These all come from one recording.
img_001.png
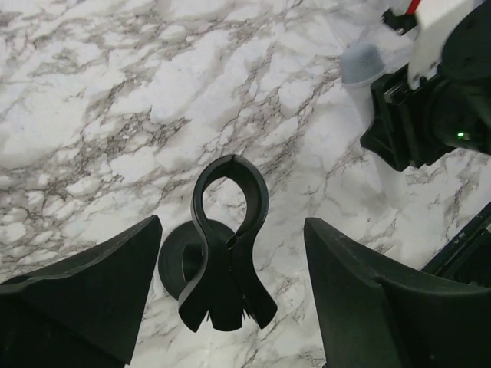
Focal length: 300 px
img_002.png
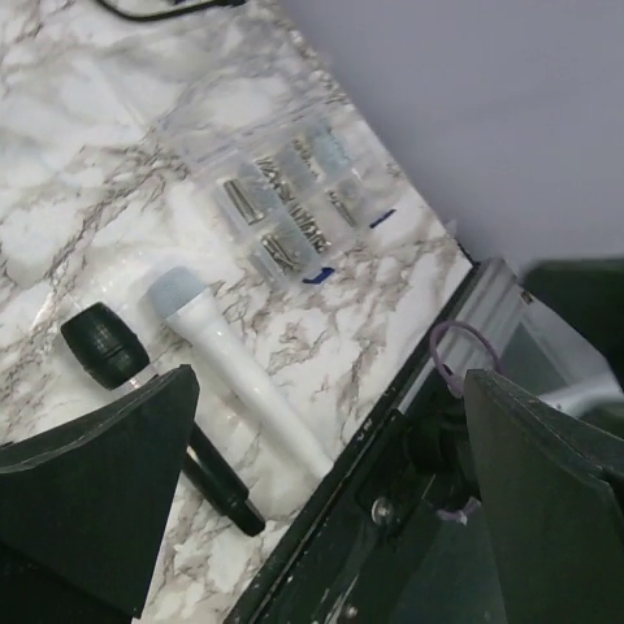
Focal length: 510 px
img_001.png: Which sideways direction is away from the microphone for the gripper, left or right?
Left.
